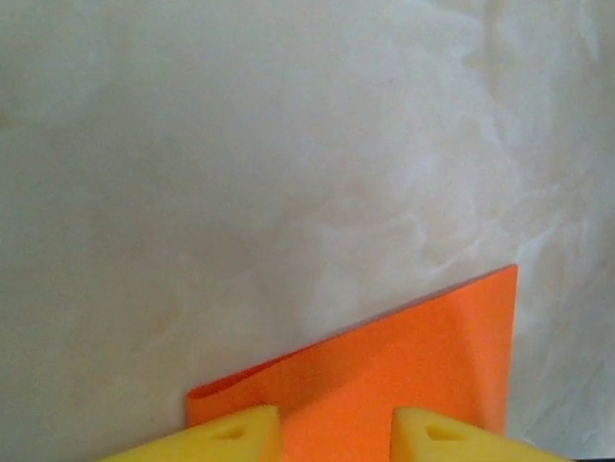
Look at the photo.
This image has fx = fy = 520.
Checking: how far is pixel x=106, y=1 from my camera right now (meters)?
It's about 0.066 m away.
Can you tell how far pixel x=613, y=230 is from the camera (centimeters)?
Maybe 17.6 cm.
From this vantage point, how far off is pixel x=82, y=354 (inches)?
It's roughly 2.8 in from the lens.
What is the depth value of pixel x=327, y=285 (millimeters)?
Around 97 mm.
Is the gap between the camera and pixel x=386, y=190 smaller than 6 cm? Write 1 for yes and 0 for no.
0
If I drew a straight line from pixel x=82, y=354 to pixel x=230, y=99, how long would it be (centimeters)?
The distance is about 4.2 cm.
